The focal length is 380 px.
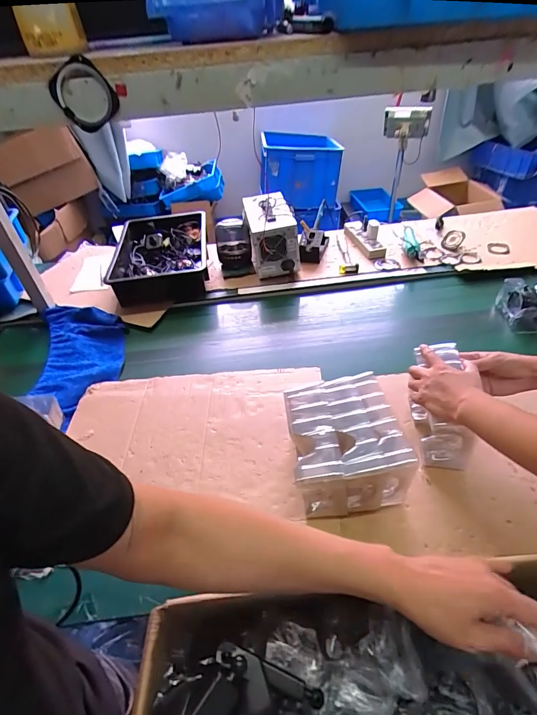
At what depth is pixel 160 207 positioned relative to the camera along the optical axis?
1958 millimetres

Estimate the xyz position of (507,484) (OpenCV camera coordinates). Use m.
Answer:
(0.381, 0.202, 0.600)

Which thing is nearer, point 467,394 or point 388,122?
point 467,394

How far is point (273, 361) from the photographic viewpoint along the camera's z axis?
88.4 cm

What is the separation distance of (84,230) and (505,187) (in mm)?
2137

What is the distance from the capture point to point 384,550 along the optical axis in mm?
365

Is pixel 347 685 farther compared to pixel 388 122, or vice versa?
pixel 388 122

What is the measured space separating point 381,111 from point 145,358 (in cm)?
125.7

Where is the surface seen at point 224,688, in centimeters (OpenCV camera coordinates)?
(-4.2, 31.7, 35.9)

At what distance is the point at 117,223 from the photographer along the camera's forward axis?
5.854ft

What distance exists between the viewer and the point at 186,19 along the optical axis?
312 mm

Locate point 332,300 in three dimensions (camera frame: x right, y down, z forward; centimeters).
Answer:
(16.8, -15.1, 99.2)

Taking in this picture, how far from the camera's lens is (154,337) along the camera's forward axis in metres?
0.938

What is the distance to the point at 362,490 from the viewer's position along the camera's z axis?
576 millimetres

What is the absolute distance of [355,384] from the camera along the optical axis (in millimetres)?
600

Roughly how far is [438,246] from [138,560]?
105.0 cm

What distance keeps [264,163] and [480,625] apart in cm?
187.2

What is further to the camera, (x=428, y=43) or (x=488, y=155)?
(x=488, y=155)

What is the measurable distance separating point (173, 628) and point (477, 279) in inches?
38.90

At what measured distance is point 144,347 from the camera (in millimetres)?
917

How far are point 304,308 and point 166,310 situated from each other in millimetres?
365

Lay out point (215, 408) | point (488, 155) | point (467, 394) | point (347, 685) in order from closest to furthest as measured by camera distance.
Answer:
point (347, 685)
point (467, 394)
point (215, 408)
point (488, 155)

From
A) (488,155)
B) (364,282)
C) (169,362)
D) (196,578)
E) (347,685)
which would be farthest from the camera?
(488,155)
